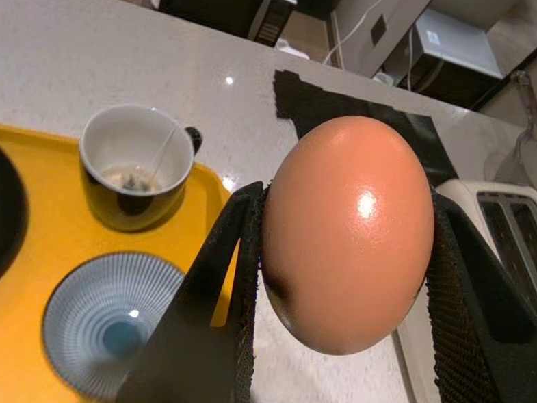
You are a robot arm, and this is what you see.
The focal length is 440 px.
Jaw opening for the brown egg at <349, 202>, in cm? 4.2 centimetres
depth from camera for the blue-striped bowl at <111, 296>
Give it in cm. 33.6 centimetres
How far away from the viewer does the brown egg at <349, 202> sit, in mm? 100 millimetres
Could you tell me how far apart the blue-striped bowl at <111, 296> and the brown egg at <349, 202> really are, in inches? 11.4 inches
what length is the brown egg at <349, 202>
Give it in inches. 2.4 inches
